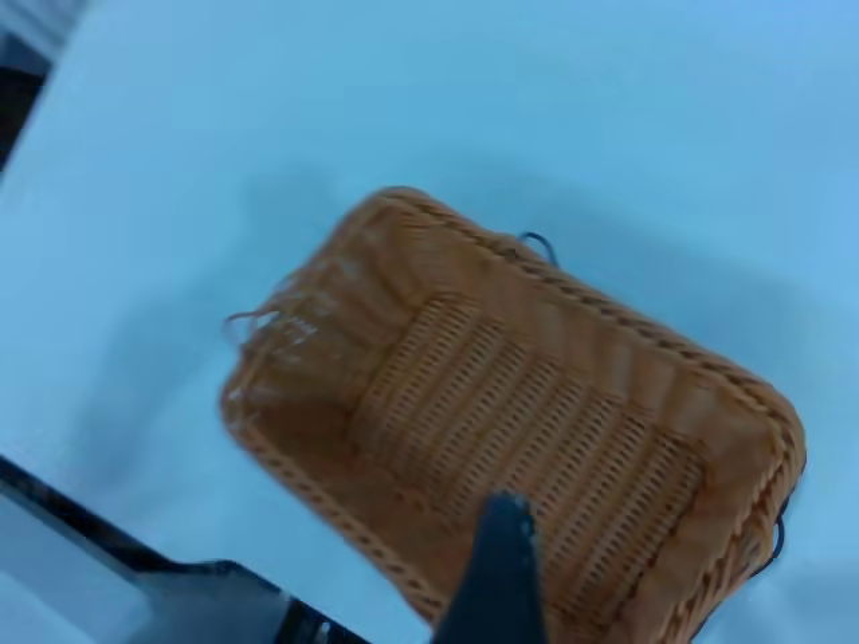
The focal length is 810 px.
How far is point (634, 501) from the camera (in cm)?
52.4
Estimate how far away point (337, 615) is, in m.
0.614
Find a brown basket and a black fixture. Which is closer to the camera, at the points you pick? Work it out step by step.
Brown basket: pixel (524, 417), depth ≈ 56.1 cm
Black fixture: pixel (161, 591), depth ≈ 119.3 cm
Compare the depths: 56.1 < 119.3
Closer to the camera: brown basket
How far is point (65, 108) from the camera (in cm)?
89.0
